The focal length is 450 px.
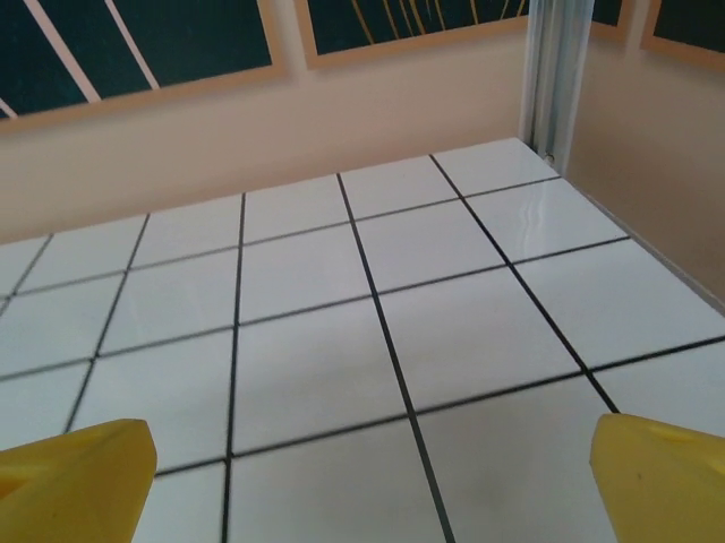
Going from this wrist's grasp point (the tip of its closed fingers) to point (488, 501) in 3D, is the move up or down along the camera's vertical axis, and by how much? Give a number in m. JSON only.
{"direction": "down", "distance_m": 0.068}

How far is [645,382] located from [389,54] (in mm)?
353

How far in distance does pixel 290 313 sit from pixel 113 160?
268 millimetres

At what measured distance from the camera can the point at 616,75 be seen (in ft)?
1.27

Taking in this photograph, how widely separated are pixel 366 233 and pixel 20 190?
348 millimetres

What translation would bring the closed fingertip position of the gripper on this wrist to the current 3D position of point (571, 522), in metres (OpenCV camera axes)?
(0.087, 0.071, 0.096)

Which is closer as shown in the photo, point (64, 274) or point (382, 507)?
point (382, 507)

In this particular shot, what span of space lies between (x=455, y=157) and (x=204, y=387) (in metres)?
0.33

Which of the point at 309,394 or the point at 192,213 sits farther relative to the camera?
the point at 192,213

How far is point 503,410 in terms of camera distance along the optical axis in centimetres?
23.5

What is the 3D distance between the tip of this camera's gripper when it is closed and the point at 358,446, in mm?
147

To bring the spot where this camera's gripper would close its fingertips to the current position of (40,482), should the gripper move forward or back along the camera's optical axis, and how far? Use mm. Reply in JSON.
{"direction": "back", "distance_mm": 27}

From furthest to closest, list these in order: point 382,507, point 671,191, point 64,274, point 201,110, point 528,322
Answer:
point 201,110
point 64,274
point 671,191
point 528,322
point 382,507

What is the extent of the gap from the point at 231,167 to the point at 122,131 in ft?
0.34

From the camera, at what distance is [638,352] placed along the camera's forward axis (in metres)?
0.25

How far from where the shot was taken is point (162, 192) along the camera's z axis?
1.523ft

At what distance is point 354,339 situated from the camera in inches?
11.32

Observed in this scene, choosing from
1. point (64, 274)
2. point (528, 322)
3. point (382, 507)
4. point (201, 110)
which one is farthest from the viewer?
point (201, 110)

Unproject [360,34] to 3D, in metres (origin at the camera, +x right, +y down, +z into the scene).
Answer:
(-0.001, -0.224, 0.411)

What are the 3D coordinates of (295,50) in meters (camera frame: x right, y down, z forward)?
(-0.062, -0.208, 0.409)

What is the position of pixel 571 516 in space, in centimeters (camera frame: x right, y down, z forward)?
(9.0, 10.4, 19.1)

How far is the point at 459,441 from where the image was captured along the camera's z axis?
0.736 ft

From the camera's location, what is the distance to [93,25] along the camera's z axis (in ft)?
1.21

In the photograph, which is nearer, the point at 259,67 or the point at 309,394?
the point at 309,394

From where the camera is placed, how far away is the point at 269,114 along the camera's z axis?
0.44m

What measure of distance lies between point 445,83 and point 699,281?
0.944ft

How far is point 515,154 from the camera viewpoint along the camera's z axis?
44.8 cm
